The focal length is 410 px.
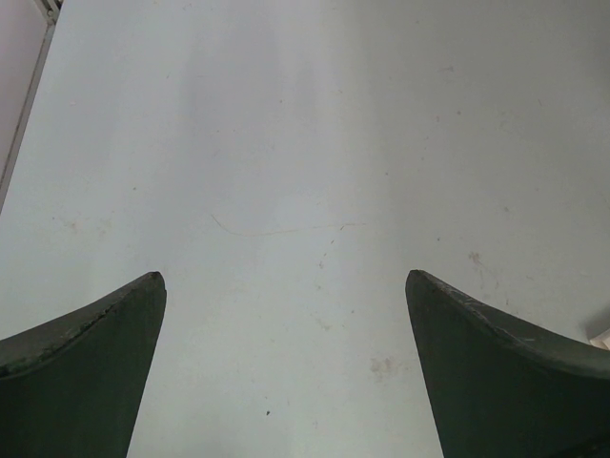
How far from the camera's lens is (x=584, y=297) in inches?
15.87

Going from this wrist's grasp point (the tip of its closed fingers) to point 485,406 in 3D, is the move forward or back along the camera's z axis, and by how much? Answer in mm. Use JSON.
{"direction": "back", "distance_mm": 59}

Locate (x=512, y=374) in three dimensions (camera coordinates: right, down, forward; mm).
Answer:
(40, 28, 80)

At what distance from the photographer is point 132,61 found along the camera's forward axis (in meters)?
0.524

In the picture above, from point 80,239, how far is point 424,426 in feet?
1.239

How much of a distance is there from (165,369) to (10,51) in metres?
0.465

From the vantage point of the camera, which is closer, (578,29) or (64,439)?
(64,439)

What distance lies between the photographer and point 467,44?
546mm

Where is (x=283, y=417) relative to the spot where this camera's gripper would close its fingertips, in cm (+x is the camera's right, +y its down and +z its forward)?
(-1.1, 14.5, 20.3)

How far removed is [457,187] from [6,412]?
1.478 feet

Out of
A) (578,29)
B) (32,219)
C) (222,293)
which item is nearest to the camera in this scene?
(222,293)

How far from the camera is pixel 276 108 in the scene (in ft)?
1.622

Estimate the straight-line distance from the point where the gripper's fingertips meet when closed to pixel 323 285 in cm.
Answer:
25.7

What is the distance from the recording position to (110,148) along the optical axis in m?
0.466

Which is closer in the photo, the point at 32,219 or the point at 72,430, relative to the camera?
the point at 72,430

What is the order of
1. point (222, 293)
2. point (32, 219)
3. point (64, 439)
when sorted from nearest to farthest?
point (64, 439), point (222, 293), point (32, 219)

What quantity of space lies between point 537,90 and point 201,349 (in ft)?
1.631

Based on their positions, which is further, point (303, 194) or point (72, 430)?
point (303, 194)

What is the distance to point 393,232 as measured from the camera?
428 millimetres

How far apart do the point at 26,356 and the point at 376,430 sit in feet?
1.096

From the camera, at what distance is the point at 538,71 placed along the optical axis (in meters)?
0.528

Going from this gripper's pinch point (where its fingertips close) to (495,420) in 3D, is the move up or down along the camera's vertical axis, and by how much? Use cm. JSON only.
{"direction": "down", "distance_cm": 2.2}

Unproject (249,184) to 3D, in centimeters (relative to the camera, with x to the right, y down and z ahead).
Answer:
(-6.2, -4.9, 44.8)

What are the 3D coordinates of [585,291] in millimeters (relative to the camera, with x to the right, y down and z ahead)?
(274, 61, 406)

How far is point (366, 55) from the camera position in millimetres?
534

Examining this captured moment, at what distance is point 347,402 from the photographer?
0.359 metres

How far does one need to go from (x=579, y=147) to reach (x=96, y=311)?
0.539m
